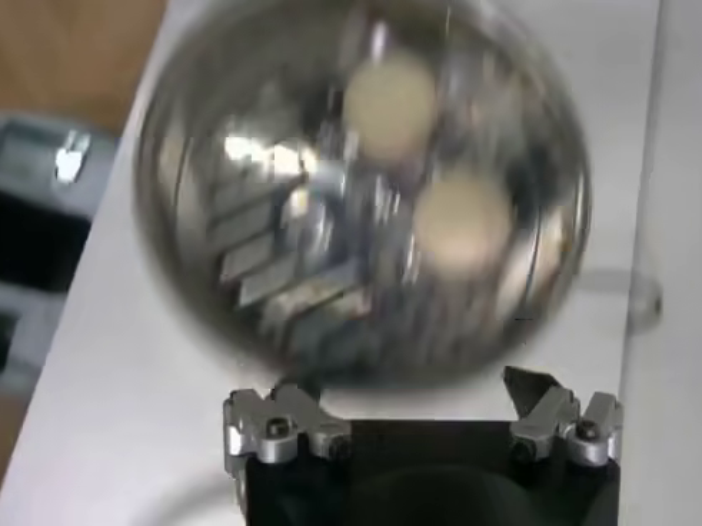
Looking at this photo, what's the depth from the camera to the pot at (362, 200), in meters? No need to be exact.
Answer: Around 0.37 meters.
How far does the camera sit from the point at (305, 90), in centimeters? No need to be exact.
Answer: 37 centimeters.
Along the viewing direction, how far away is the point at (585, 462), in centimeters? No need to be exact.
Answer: It's roughly 14 centimeters from the lens.
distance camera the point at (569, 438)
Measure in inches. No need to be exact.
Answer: It's roughly 6 inches from the lens.
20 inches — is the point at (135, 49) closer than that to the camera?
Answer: no
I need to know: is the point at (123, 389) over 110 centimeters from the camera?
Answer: no
